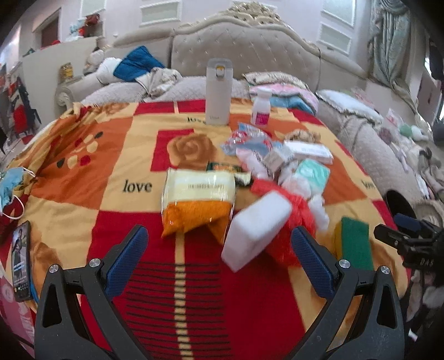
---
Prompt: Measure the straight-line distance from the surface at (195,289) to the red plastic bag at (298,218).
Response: Roughly 142 mm in a straight line.

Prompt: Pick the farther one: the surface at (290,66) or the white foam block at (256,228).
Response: Probably the surface at (290,66).

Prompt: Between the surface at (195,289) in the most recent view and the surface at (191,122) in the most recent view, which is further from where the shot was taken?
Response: I think the surface at (191,122) in the most recent view.

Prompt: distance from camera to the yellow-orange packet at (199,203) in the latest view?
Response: It's about 199 mm away.

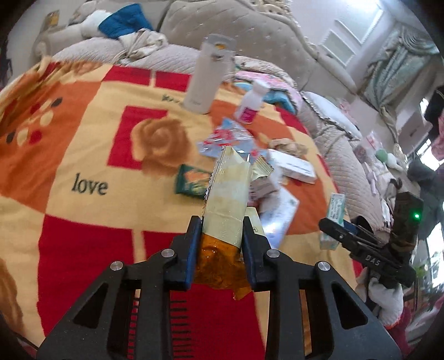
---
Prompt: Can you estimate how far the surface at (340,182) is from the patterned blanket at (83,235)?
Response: Around 1211 mm.

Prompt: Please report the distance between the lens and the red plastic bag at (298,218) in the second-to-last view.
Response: Somewhere near 176 mm.

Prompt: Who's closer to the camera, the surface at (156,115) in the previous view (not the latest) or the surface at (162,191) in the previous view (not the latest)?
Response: The surface at (162,191) in the previous view (not the latest), by the look of it.

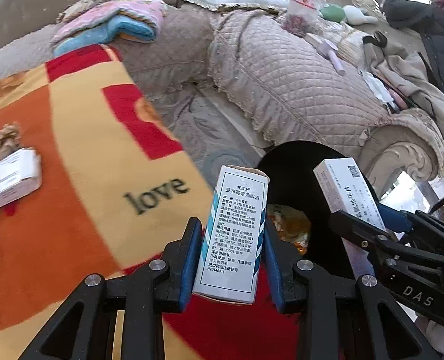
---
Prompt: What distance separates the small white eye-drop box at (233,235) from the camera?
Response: About 101 mm.

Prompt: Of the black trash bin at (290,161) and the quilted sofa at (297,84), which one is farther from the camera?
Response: That's the quilted sofa.

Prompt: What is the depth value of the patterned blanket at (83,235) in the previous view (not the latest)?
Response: About 141 mm from the camera.

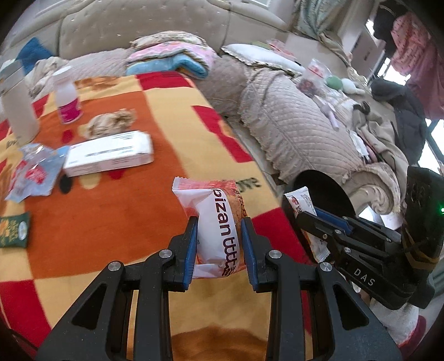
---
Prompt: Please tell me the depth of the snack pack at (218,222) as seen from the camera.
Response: The snack pack at (218,222) sits about 105 mm away.

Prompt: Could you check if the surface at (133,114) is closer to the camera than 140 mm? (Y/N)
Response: N.

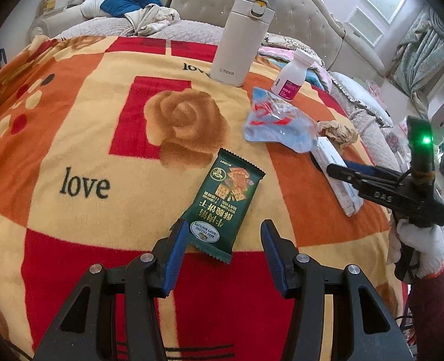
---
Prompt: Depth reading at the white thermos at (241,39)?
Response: Around 204 mm.

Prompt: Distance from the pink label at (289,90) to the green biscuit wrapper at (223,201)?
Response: About 265 mm.

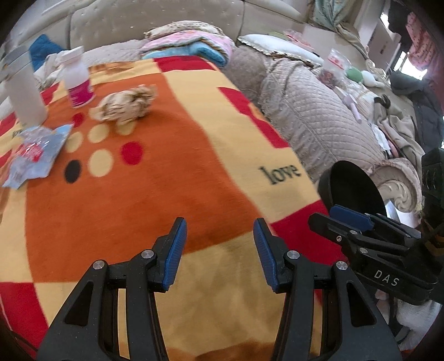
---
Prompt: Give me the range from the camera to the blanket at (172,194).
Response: It's 151 mm away.

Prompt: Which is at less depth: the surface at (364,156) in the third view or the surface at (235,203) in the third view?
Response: That would be the surface at (235,203) in the third view.

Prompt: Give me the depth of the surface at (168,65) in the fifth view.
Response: It's about 254 mm away.

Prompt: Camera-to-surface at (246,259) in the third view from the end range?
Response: 89 mm, roughly.

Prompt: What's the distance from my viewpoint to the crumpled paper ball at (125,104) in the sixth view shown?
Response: I'd say 164 mm.

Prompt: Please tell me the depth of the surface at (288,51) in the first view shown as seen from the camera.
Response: The depth is 1161 mm.

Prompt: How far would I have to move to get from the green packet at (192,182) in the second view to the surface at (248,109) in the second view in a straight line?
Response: Around 240 mm, point to point.

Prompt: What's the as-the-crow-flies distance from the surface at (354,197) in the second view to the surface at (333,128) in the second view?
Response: It's about 640 mm.

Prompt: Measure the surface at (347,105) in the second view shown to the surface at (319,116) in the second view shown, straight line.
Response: ~562 mm

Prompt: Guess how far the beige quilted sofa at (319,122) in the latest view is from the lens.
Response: 685 mm from the camera.

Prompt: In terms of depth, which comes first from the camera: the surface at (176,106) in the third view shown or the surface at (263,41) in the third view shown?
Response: The surface at (263,41) in the third view shown is closer.

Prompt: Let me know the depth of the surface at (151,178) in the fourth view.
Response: Its depth is about 198 mm.

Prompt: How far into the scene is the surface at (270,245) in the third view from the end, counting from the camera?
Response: 90 mm.

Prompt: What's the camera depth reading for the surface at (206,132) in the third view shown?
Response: It's about 949 mm away.

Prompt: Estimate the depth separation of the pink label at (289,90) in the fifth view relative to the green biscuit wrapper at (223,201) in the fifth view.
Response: 142 mm, approximately.

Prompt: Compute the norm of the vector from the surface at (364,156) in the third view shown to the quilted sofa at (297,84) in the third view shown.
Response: My estimate is 334 mm.

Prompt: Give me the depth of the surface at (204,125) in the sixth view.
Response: 204 mm from the camera.

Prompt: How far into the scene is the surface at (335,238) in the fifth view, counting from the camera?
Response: The depth is 181 mm.

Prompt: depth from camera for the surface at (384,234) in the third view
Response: Depth: 115 mm.

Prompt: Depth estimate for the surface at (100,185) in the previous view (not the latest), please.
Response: Approximately 133 mm.

